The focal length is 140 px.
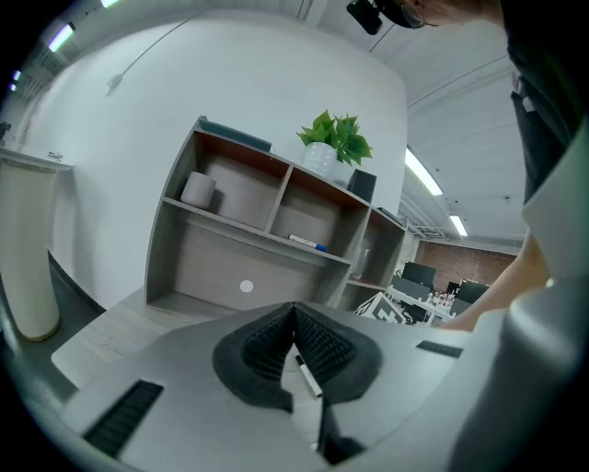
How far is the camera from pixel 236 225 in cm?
34.6

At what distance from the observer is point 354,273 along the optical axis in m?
0.549

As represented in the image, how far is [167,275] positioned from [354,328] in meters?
0.591

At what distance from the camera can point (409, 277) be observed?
206.5 centimetres

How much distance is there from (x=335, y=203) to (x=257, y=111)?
50.2 cm

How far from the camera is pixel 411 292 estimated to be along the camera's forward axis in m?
1.844

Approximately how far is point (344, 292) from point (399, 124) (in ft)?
3.666

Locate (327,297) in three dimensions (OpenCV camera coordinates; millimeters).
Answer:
(132, 242, 503)

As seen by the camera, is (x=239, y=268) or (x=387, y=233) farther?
(x=387, y=233)

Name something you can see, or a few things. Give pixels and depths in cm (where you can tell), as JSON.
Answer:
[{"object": "blue-capped pen", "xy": [305, 241]}, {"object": "potted plant", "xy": [332, 148], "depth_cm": 37.5}, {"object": "white cup", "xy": [199, 189], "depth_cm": 32.8}, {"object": "black-and-white marker", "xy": [308, 376]}, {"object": "counter", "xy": [110, 327]}]

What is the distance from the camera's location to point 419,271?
1.918 m

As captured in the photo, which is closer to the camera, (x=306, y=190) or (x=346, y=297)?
(x=306, y=190)

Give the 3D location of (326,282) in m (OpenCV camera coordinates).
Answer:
(0.136, 0.195, 0.543)

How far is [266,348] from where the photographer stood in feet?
0.232

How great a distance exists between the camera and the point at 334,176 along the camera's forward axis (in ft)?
1.806

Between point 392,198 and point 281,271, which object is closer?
point 281,271

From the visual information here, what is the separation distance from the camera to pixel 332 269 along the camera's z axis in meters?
0.534

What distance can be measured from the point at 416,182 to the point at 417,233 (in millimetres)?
2977
